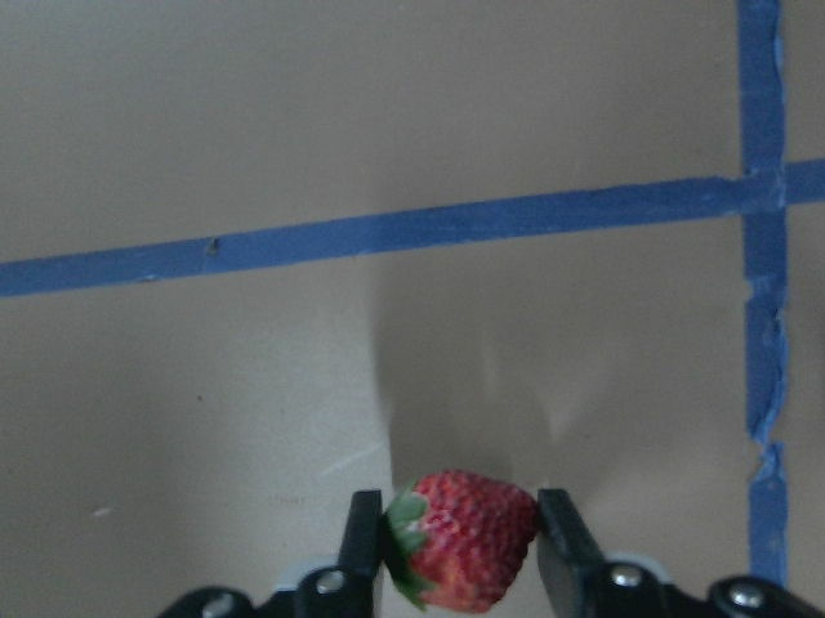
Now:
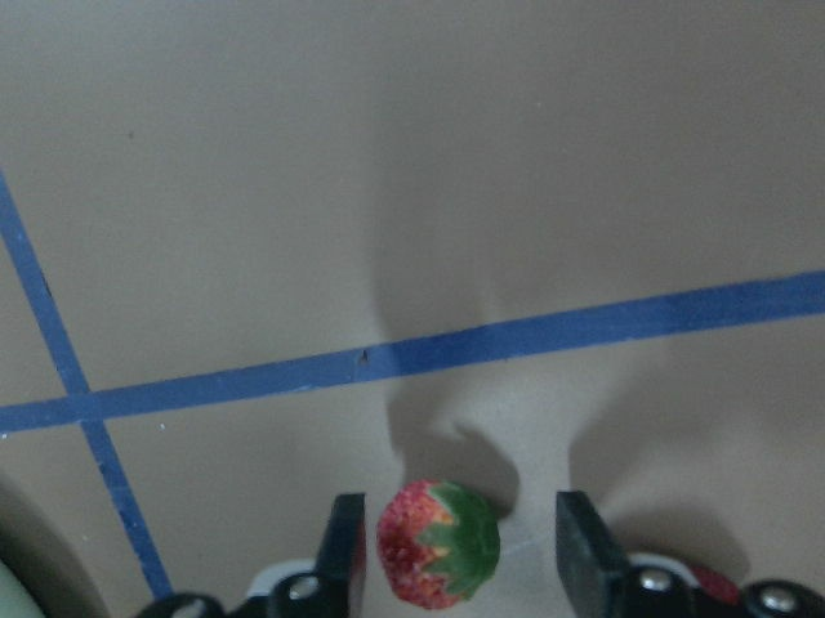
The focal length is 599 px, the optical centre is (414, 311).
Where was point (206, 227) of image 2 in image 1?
[68, 98]
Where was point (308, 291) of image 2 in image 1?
[165, 174]
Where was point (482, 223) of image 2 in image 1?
[342, 117]
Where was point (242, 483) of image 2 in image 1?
[70, 384]
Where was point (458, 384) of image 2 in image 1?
[305, 280]
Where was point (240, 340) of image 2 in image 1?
[87, 222]
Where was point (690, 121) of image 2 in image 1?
[529, 38]
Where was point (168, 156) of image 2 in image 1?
[38, 22]
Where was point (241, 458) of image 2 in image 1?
[72, 356]
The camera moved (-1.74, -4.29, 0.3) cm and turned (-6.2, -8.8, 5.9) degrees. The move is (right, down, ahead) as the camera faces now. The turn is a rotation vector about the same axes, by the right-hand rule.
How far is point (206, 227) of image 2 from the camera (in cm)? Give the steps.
In image 1: (68, 98)
Lens distortion: small
Without the rotation = (68, 98) rotated by (6.2, 8.8, -5.9) degrees = (148, 73)
Parallax in y = 73 − 227 = -154 px
Pixels from centre = 73 − 311 = -238 px
Depth = (focal length × move down − pixels from centre × move ahead) / parallax = (599 × (-4.29) − (-238) × 0.3) / (-154) = (-2569.71 − (-71.4)) / (-154) = -2498.31 / (-154) = 16.2 cm
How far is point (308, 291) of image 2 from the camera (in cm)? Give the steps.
In image 1: (165, 174)
Lens distortion: small
Without the rotation = (165, 174) rotated by (6.2, 8.8, -5.9) degrees = (246, 134)
Parallax in y = 134 − 291 = -157 px
Pixels from centre = 134 − 311 = -177 px
Depth = (focal length × move down − pixels from centre × move ahead) / parallax = (599 × (-4.29) − (-177) × 0.3) / (-157) = (-2569.71 − (-53.1)) / (-157) = -2516.61 / (-157) = 16.0 cm
